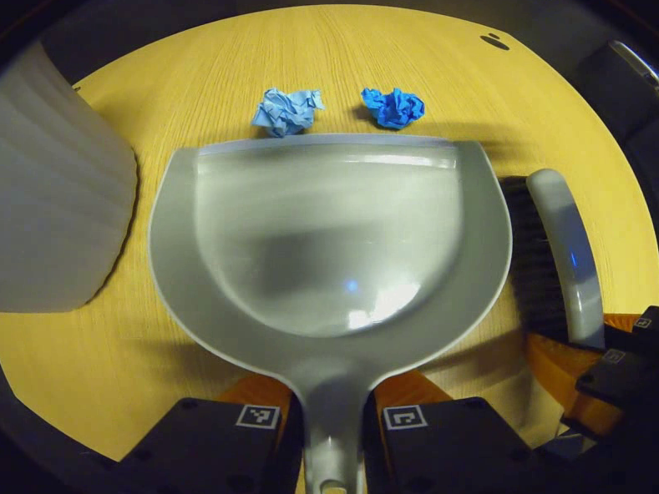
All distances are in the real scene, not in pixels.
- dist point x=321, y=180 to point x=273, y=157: 3.8 centimeters
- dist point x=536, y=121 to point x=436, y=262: 24.8 centimeters
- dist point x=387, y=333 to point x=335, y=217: 8.4 centimeters
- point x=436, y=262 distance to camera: 15.9 centimeters
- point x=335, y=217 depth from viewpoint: 16.7 centimeters
